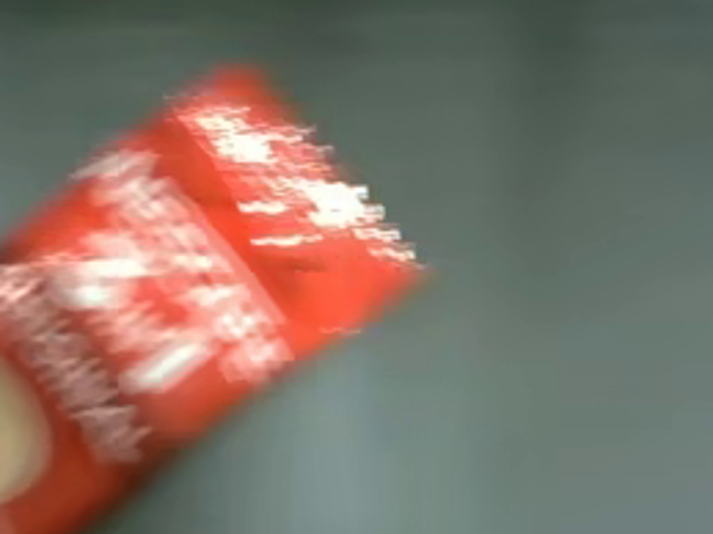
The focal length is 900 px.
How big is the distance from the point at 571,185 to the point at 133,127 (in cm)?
6.0

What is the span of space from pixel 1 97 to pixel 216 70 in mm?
26

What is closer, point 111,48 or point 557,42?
point 111,48

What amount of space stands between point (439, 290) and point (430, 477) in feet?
0.081

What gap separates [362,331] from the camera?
0.380ft

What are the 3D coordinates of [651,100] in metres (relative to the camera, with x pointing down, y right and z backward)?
(-0.023, 0.040, -0.133)

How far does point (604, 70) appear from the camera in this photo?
13.0 cm

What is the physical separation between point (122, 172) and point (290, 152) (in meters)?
0.021

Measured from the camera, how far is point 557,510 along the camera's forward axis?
12.7 centimetres

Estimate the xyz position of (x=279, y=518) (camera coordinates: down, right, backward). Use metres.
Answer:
(0.032, -0.010, -0.111)

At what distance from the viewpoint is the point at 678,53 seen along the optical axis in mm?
135

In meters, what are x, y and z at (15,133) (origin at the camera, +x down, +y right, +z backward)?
(-0.016, -0.039, -0.100)

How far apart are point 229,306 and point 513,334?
43 mm

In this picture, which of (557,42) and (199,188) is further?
(557,42)

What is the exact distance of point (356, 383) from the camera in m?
0.116

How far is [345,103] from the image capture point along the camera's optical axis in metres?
0.115

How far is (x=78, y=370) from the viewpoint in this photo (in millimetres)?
93

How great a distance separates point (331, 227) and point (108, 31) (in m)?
0.035

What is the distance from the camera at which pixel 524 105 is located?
12.5 centimetres

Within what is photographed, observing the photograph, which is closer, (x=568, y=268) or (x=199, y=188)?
(x=199, y=188)

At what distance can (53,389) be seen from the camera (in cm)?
9.2
